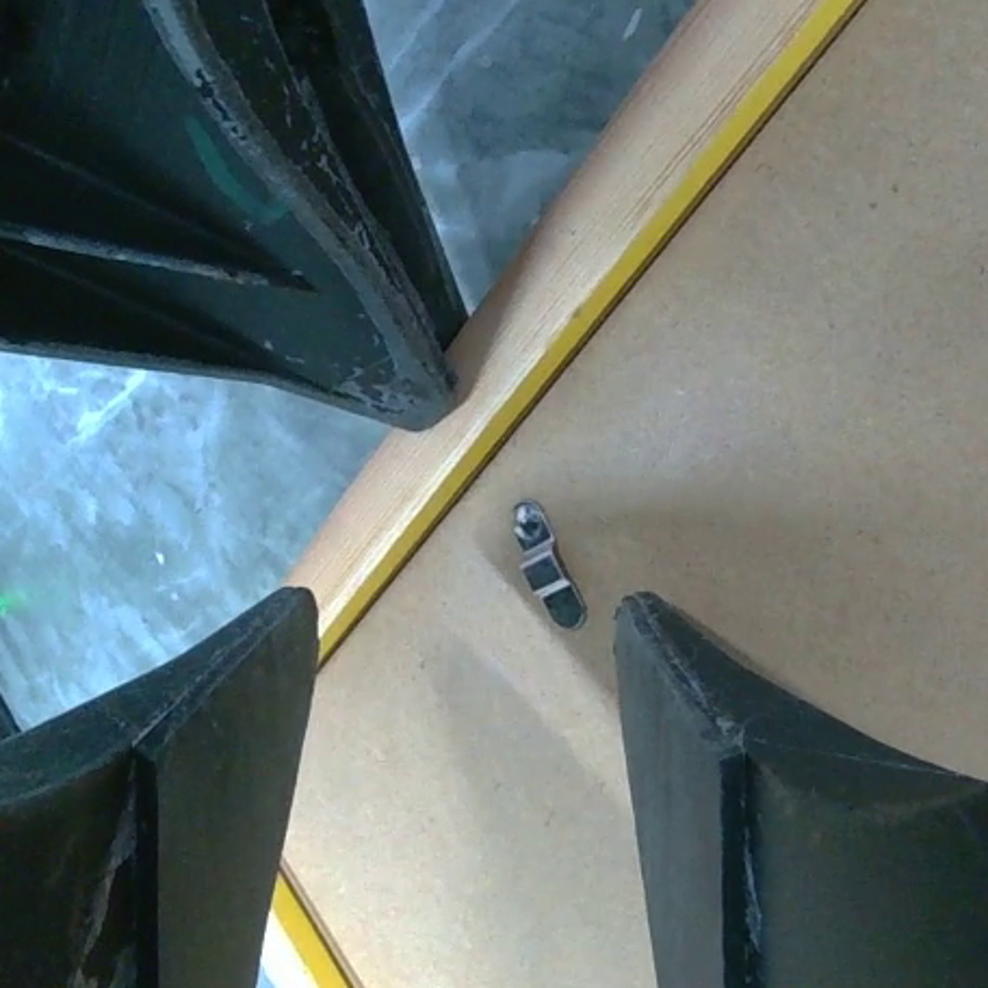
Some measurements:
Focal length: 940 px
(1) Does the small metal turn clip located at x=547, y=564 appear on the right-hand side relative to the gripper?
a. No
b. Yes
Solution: b.
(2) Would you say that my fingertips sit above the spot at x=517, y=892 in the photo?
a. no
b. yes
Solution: b.
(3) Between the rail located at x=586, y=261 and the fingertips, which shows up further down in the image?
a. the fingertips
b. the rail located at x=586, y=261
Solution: a.
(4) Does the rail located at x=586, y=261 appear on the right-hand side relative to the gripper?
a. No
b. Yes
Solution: b.
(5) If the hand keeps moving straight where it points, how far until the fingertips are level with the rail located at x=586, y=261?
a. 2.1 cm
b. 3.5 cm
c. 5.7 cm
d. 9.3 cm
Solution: b.
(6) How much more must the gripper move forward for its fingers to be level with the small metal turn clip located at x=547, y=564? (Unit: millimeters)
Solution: 13 mm
